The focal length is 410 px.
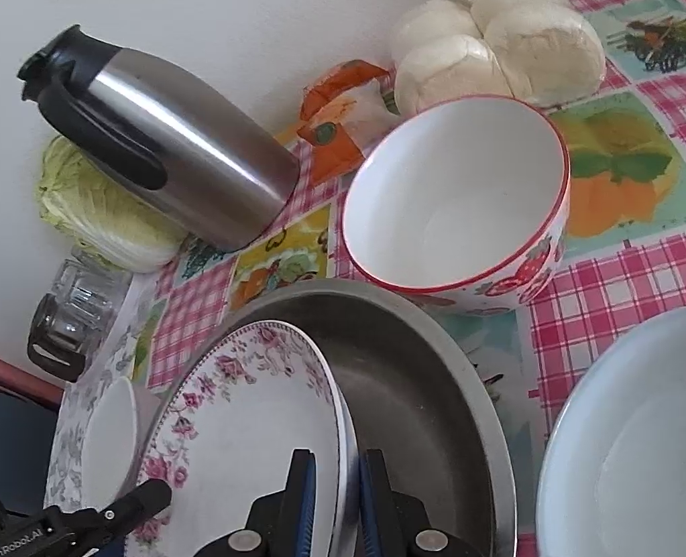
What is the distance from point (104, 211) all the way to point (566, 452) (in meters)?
0.452

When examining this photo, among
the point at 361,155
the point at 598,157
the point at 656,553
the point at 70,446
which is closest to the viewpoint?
the point at 656,553

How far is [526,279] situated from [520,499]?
0.093 metres

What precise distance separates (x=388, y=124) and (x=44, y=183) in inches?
14.06

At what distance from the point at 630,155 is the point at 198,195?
1.089 ft

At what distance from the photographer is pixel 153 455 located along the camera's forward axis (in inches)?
8.61

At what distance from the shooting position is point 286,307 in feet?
0.694

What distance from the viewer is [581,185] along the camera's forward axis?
201 millimetres

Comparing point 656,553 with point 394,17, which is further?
point 394,17

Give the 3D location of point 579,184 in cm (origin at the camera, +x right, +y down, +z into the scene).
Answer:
(13.1, -5.8, 20.2)

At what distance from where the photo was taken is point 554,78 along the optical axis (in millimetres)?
217

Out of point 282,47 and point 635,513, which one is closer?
point 635,513

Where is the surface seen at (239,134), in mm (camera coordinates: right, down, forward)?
(-91, -133, 350)

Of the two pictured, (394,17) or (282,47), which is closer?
(394,17)

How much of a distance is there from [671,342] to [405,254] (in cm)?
14.7

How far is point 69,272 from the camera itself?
612 millimetres

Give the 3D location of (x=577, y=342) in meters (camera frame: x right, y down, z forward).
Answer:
(0.108, 0.025, 0.166)

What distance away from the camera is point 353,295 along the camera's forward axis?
183mm

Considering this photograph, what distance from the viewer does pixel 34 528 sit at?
0.118 meters

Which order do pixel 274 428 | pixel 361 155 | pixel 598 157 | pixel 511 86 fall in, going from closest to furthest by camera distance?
pixel 274 428 → pixel 598 157 → pixel 511 86 → pixel 361 155

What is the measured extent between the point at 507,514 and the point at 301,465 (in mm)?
62

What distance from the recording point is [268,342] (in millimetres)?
180

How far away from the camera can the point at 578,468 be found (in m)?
0.106
